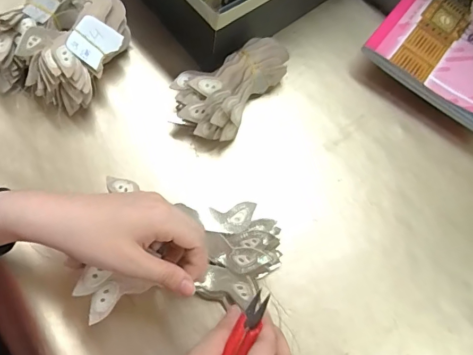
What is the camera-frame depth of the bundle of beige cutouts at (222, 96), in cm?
44.5
